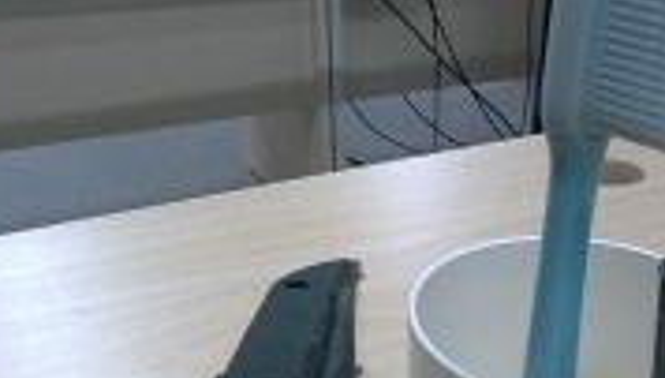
1. How far off is the toothbrush at (558, 361) from whoever took this picture?
I'd say 0.08 m.
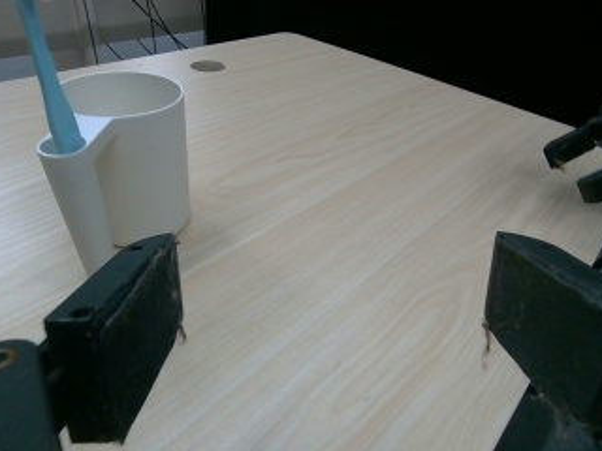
2. How far off is the cup at (121, 160) from whoever took this picture?
I'd say 0.23 m.
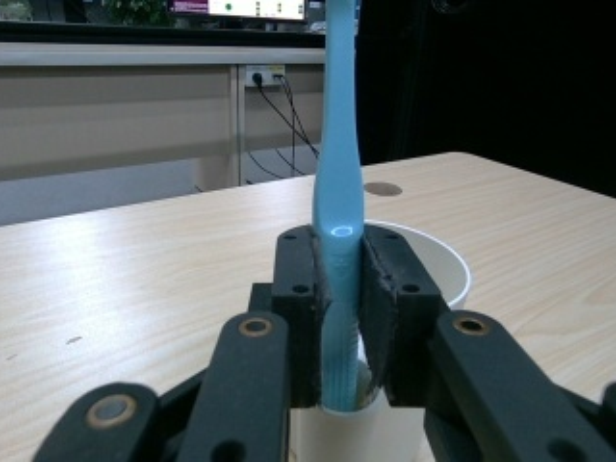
3. How far off is the toothbrush at (335, 183) from whoever took this picture?
I'd say 0.09 m.
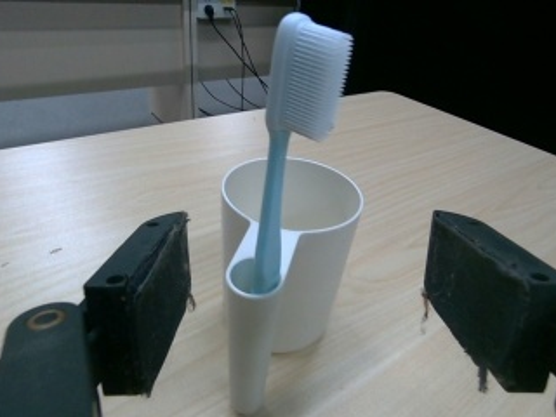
4. How far off is the toothbrush at (277, 158) from whoever took this picture?
I'd say 0.11 m.
